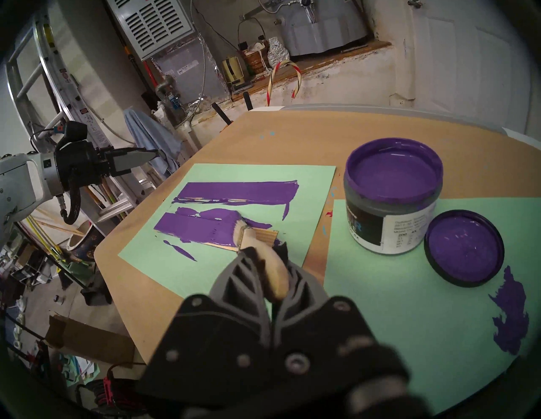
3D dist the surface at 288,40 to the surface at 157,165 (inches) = 49
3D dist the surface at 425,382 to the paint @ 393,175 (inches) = 6
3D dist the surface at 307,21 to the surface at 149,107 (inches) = 50
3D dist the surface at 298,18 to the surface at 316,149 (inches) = 54
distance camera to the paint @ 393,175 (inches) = 6
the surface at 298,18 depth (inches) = 45
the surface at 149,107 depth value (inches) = 57
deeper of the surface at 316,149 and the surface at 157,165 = surface at 157,165
